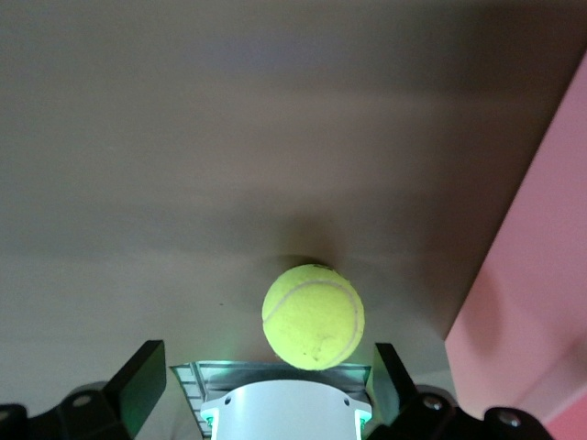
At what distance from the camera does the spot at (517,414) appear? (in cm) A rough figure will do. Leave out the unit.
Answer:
10
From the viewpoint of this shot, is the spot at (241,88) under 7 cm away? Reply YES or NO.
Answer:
NO
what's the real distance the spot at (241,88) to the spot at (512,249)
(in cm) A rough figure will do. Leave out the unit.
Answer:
18
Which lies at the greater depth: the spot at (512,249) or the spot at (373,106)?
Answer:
spot at (512,249)
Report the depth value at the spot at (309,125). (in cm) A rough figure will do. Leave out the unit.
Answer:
19
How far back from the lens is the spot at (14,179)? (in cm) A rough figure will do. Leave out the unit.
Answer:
21
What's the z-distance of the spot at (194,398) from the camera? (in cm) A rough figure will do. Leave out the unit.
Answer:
41
